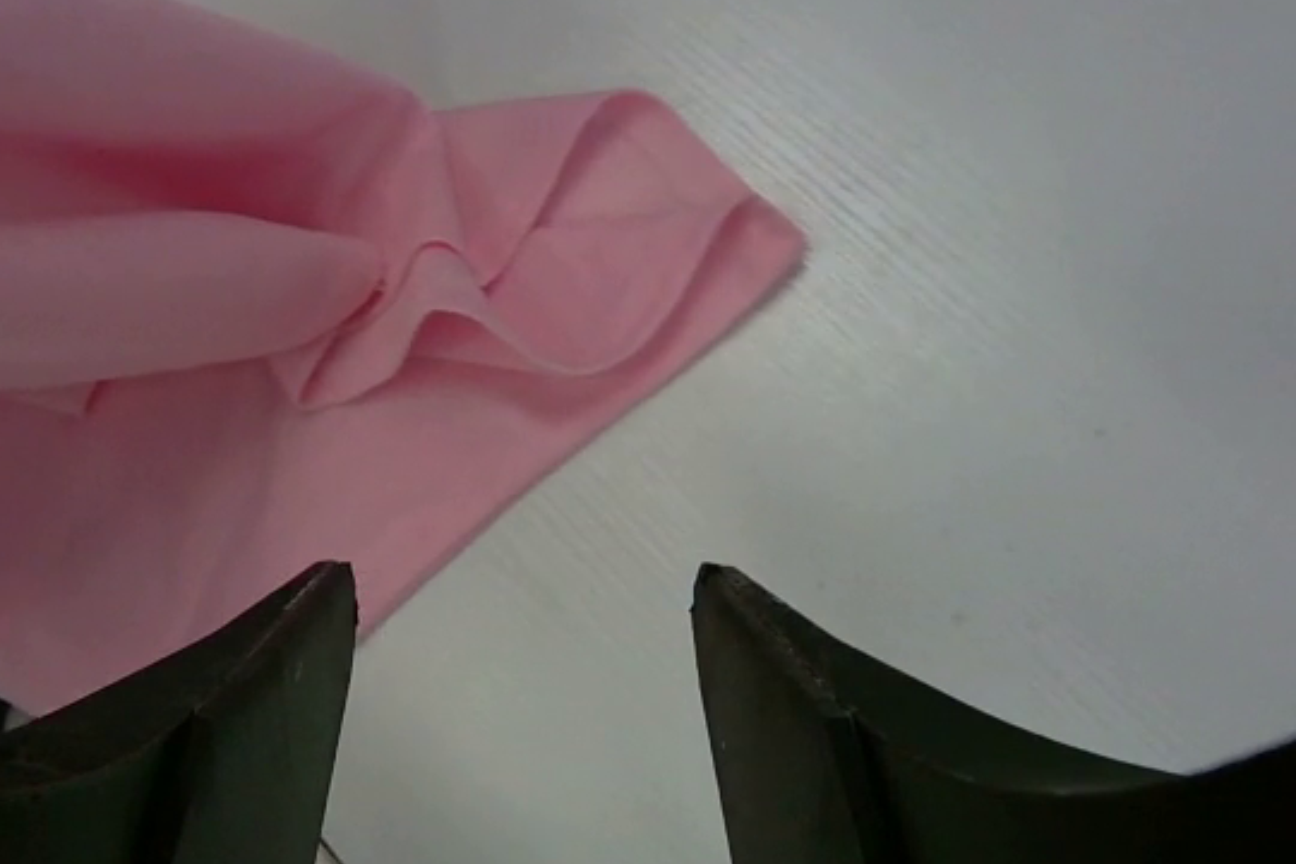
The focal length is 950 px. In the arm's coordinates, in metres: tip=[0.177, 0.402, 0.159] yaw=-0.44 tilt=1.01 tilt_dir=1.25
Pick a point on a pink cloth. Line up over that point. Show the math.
Pink cloth: at (152, 313)
Going straight down, the gripper lands at: (624, 588)
Error right in the picture ≈ -0.112 m
Error up in the picture ≈ 0.071 m
Picture right, in the arm's axes = (cos(yaw), sin(yaw)) = (cos(-0.44), sin(-0.44)) = (0.905, -0.426)
Picture up, in the arm's axes = (-sin(yaw), cos(yaw)) = (0.426, 0.905)
Move = error right × picture right + error up × picture up = -0.112 × (0.905, -0.426) + 0.071 × (0.426, 0.905) = (-0.071, 0.112) m
Target = tip + move = (0.177, 0.402) + (-0.071, 0.112) = (0.106, 0.514) m
Length of the move = √((-0.071)² + 0.112²) = 0.133 m
Lined up already (within 0.02 m)? 0.133 ≥ 0.02, so no
